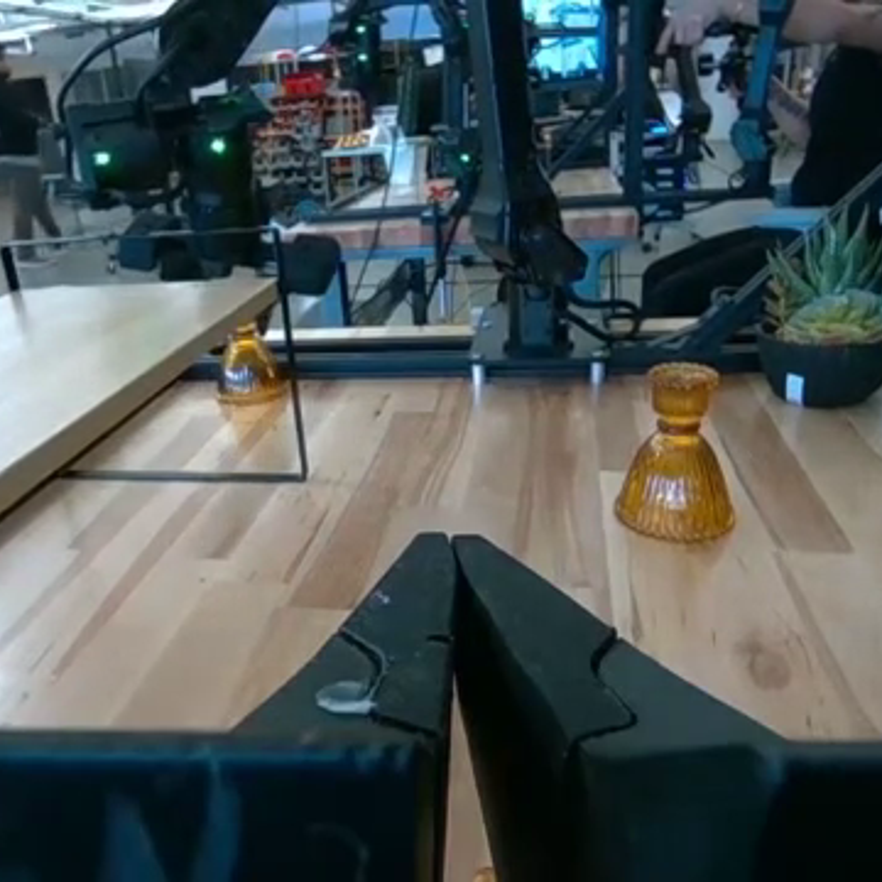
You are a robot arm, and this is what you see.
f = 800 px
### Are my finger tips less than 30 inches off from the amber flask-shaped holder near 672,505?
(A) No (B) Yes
(B) Yes

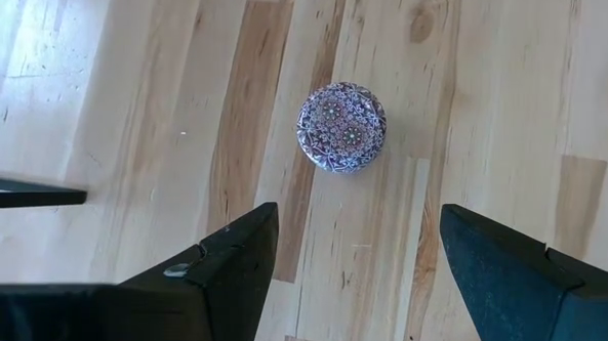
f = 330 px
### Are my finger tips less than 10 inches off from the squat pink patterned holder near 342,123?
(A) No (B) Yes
(B) Yes

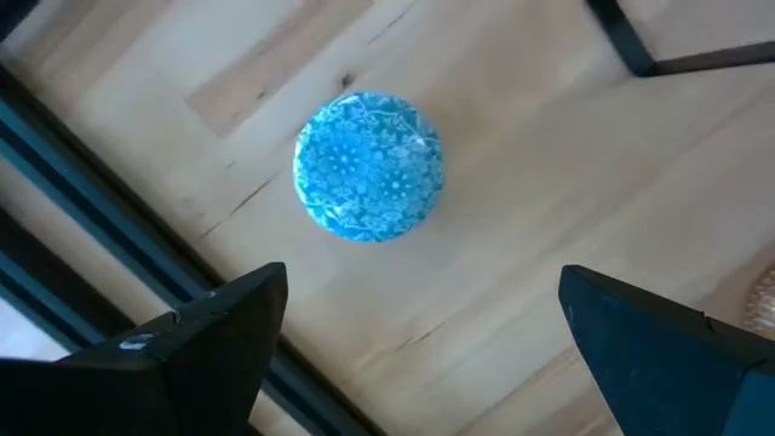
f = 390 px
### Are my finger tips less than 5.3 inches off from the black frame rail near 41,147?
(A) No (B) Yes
(A) No

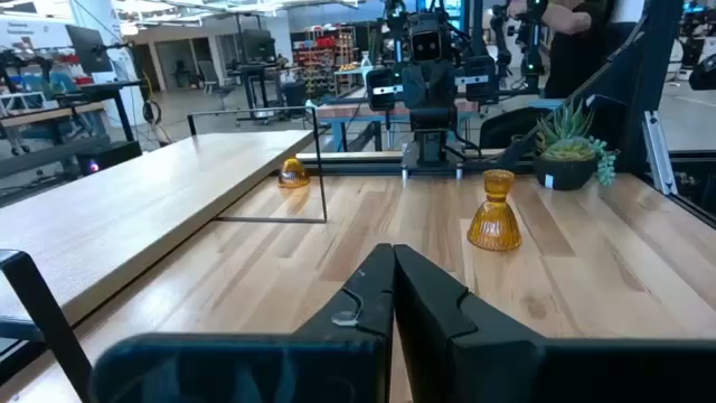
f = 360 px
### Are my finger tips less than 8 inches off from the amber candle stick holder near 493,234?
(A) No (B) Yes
(A) No

